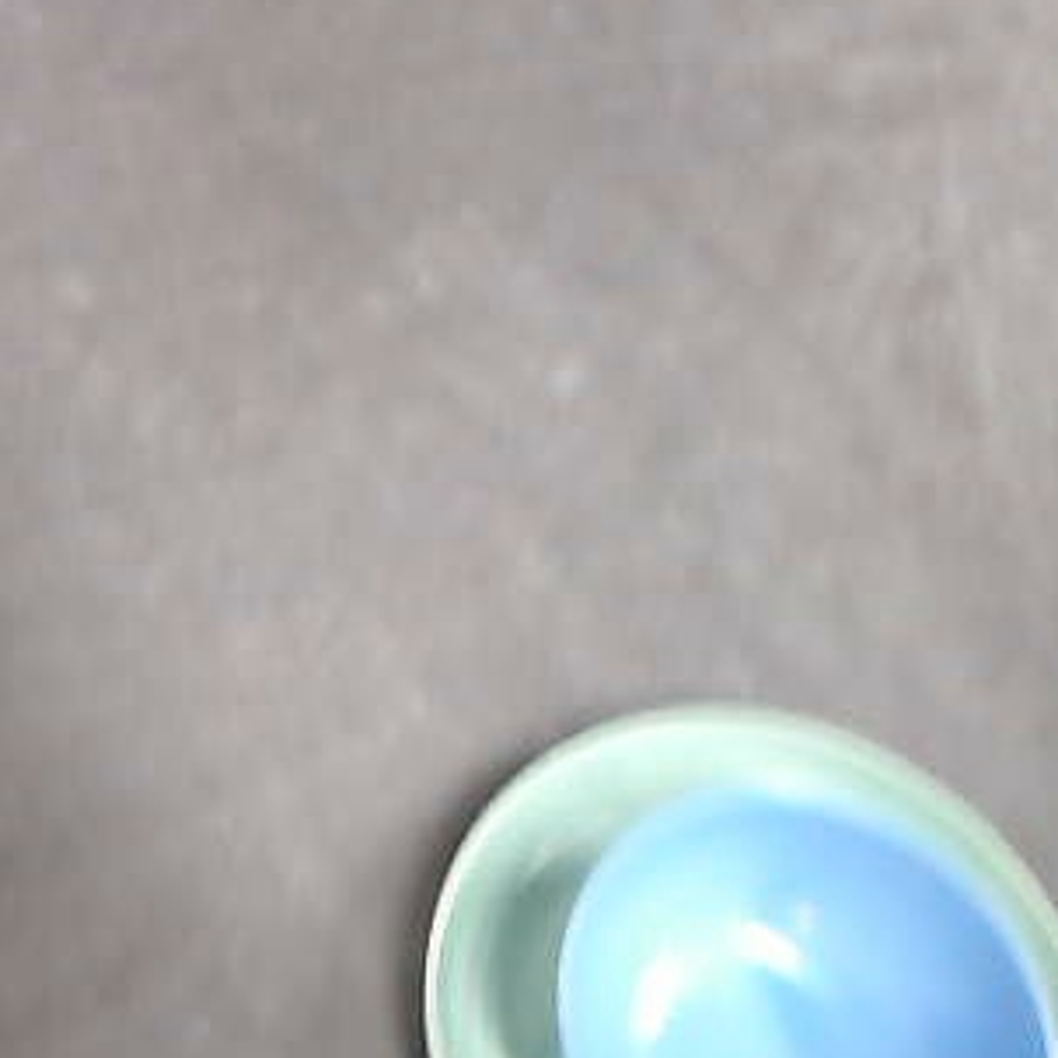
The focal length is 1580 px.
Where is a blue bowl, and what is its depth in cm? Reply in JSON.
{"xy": [776, 951], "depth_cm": 47.4}
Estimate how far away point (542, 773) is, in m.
0.472
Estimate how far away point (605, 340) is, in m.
0.597
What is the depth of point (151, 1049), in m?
0.437
